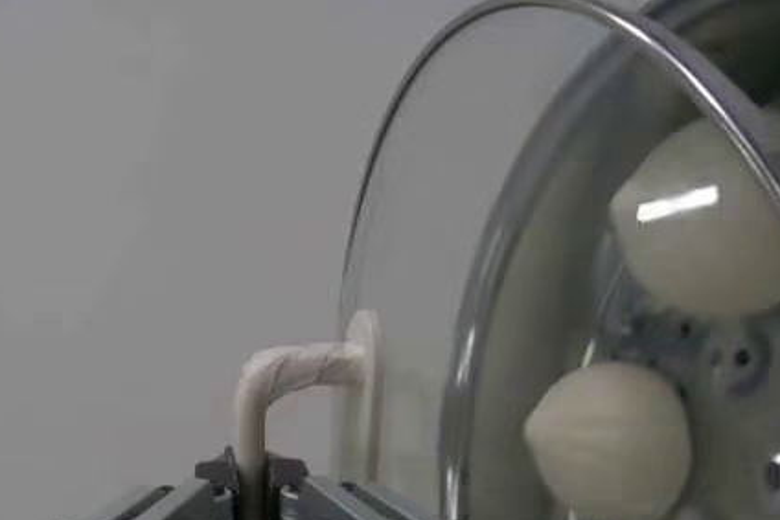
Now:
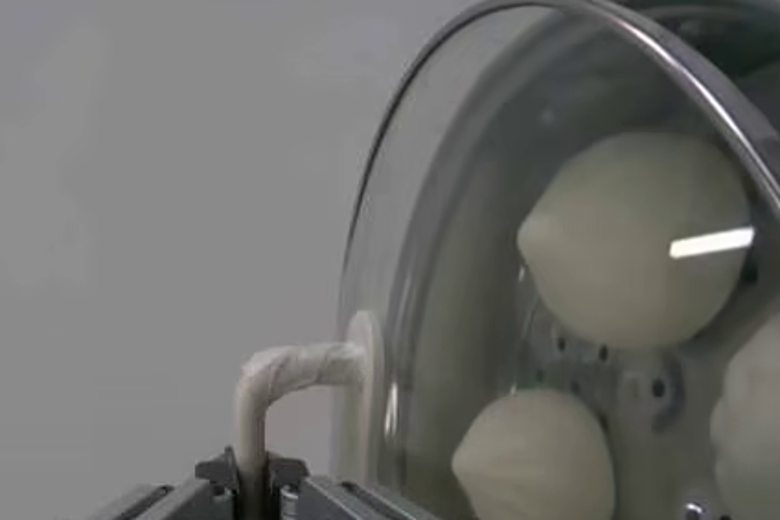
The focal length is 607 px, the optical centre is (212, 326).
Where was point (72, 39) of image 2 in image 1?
[162, 30]
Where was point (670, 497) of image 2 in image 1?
[750, 460]
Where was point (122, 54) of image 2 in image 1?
[208, 46]
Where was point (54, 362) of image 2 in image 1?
[122, 333]
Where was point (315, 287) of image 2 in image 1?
[378, 280]
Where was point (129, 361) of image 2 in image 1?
[194, 337]
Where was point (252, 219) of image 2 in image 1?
[322, 210]
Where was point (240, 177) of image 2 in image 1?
[312, 169]
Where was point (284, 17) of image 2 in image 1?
[365, 20]
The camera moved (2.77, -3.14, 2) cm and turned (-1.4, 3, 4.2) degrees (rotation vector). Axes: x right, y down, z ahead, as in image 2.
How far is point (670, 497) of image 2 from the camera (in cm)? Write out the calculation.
In image 1: (750, 460)
Lens distortion: small
Corrected for the turn = (750, 460) rotated by (1.4, -3, -4.2) degrees = (701, 402)
Disparity in y = 402 - 497 = -95 px
Pixels from centre = 402 - 326 = 76 px
Depth = (focal length × move down - pixels from centre × move ahead) / disparity = (607 × (-3.14) - 76 × 2) / (-95) = (-1905.98 - 152) / (-95) = -2057.98 / (-95) = 21.7 cm
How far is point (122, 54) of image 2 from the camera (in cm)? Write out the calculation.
In image 1: (208, 46)
Lens distortion: small
Corrected for the turn = (208, 46) rotated by (1.4, -3, -4.2) degrees = (155, 29)
Disparity in x = 155 - 122 = 33 px
Pixels from centre = 155 - 212 = -57 px
Depth = (focal length × move right - pixels from centre × move ahead) / disparity = (607 × 2.77 - (-57) × 2) / 33 = (1681.39 - (-114)) / 33 = 1795.39 / 33 = 54.4 cm
